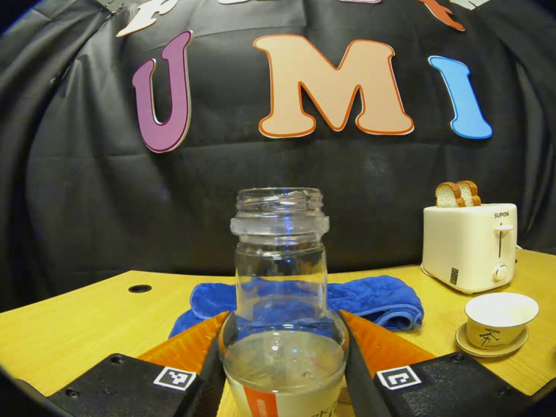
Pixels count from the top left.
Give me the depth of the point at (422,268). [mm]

I'd say 476 millimeters.

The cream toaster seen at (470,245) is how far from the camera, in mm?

291 millimeters or so.

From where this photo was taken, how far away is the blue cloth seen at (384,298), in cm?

It's 28.0 centimeters away.

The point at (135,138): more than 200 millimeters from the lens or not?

yes

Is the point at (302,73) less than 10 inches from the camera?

no

